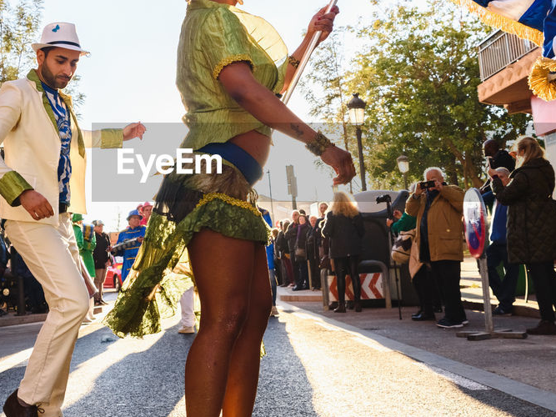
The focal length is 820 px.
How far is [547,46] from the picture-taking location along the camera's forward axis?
20.0ft

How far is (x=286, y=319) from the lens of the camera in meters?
12.1

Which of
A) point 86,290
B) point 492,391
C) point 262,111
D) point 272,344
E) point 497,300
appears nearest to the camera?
point 262,111

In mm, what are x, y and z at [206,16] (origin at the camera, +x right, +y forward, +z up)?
(-250, 2835, 670)

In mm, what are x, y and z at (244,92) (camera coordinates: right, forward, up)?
(-109, 2680, 378)

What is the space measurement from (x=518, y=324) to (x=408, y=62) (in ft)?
84.7

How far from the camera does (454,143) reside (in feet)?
108

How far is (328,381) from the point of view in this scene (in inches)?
227

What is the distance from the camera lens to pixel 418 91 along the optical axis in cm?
3314

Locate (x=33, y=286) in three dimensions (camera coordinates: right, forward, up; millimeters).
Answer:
(-5034, 16950, -1601)

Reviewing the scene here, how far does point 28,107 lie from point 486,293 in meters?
5.73

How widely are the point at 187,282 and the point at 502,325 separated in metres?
6.91

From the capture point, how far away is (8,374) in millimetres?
6893

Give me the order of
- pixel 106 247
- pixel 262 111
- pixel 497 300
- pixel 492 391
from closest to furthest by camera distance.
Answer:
pixel 262 111 < pixel 492 391 < pixel 497 300 < pixel 106 247

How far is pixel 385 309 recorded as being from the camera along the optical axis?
1377 cm

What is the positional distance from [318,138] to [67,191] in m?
1.97

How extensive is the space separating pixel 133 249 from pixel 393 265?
15.2 ft

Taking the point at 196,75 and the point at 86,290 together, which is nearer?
the point at 196,75

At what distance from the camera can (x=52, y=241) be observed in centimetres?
393

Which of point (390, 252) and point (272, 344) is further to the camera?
point (390, 252)

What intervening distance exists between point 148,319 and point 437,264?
7.05 meters

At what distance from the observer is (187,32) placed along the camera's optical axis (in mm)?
2880

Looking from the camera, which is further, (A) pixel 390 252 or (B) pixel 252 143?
(A) pixel 390 252
